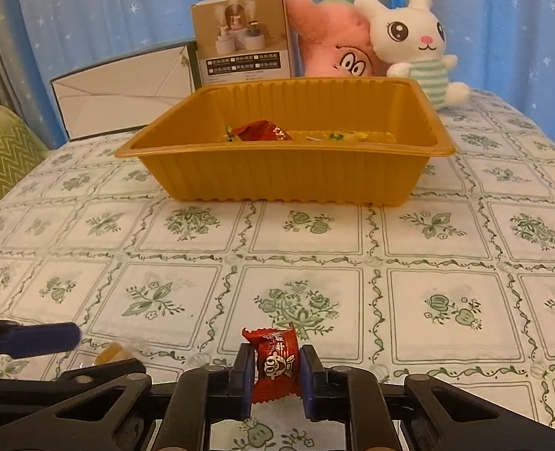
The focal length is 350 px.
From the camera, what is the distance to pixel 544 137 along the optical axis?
0.392m

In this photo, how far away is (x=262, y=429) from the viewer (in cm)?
15.6

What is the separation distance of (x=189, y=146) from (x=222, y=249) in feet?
0.276

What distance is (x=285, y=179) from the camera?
0.284 metres

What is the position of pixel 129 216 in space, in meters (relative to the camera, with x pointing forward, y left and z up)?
(0.330, 0.145, 0.012)

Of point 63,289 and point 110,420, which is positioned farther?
point 63,289

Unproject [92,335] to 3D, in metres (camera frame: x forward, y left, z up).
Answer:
(0.216, 0.130, -0.074)

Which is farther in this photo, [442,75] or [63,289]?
[442,75]

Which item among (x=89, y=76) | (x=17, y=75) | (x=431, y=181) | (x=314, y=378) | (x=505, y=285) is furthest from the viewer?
(x=17, y=75)

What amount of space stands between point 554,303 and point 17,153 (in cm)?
139.3

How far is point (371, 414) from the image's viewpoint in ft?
0.221

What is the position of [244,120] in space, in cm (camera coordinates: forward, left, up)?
(44.3, 4.1, 13.5)

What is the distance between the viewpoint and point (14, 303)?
24.9 centimetres

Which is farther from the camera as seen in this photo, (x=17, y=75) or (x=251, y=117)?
(x=17, y=75)

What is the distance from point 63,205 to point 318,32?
410 millimetres

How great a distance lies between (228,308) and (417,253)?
0.457 ft

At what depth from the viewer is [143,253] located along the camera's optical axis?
28.2 cm

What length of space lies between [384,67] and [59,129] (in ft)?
4.167

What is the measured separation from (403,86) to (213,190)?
9.89 inches

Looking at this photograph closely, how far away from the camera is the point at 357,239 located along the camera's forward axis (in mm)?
264

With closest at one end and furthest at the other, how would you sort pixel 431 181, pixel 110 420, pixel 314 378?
pixel 110 420 < pixel 314 378 < pixel 431 181

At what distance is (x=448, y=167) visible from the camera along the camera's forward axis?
33.5 centimetres

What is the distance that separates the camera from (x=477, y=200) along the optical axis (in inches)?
11.30
